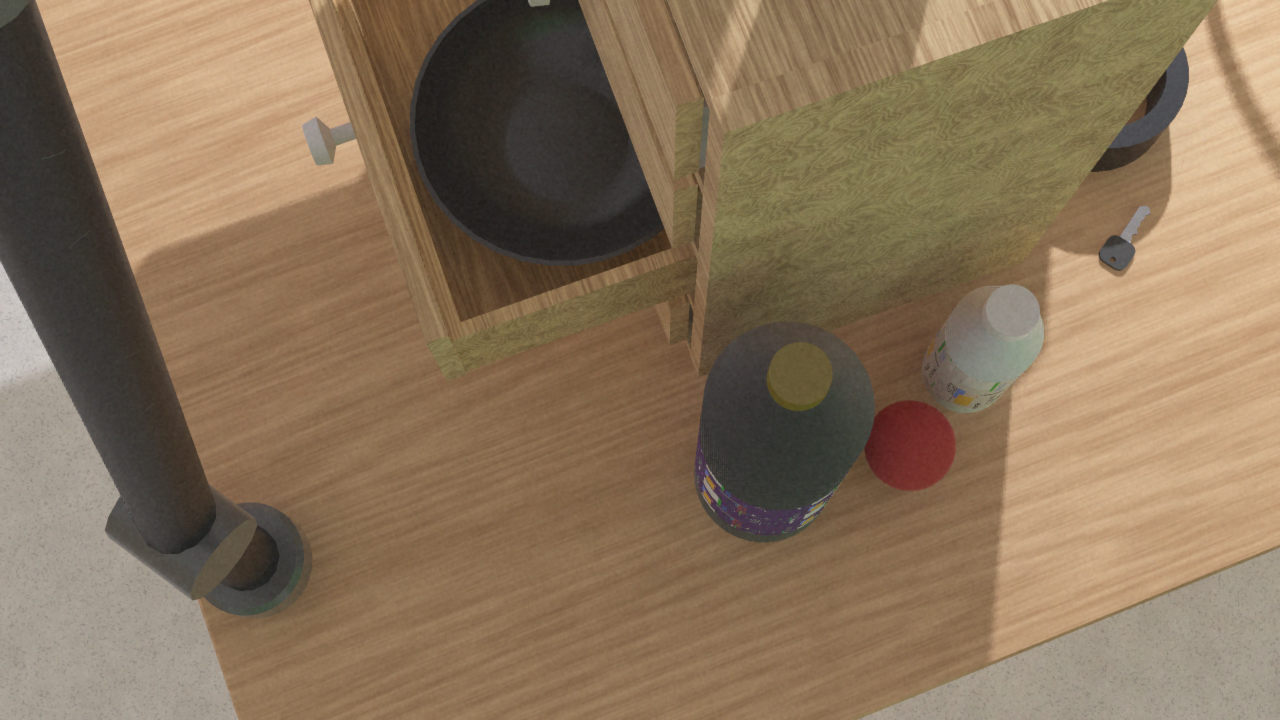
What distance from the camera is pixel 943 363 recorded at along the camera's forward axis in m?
1.080

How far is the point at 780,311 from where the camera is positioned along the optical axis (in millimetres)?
1051

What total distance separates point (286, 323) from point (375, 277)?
6.5cm

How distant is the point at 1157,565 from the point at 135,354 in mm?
690

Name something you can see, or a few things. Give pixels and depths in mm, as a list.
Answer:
- key (1123, 243): 1168 mm
- ball (910, 445): 1088 mm

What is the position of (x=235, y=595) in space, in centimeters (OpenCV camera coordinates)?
(-24.7, 14.4, 109.4)

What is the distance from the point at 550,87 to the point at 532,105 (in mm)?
15

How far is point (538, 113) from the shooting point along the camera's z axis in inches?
41.43

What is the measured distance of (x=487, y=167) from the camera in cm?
104.3

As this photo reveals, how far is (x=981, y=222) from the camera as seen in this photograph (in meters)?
1.013

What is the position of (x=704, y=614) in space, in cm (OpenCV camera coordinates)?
(4.1, 16.0, 112.3)

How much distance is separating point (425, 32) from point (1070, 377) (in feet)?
1.520

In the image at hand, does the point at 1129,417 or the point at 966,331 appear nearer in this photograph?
the point at 966,331

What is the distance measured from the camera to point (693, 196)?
0.847 metres

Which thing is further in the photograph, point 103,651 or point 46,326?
point 103,651

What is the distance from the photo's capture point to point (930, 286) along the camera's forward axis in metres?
1.138

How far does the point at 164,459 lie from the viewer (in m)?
0.800

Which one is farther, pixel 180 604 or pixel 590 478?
pixel 180 604
